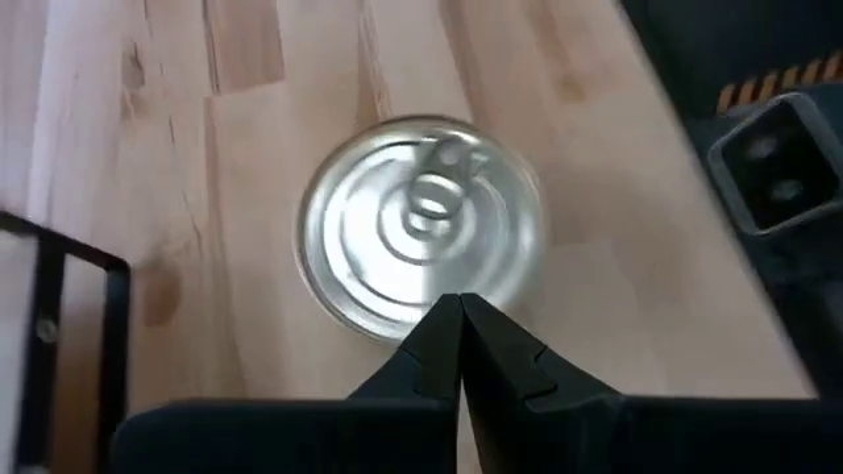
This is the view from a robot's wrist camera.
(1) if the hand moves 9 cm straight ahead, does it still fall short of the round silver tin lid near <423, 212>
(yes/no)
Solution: No
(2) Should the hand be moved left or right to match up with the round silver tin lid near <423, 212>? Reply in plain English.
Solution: Easy: left.
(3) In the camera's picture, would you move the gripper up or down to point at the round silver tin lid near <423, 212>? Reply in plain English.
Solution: Nudge it up.
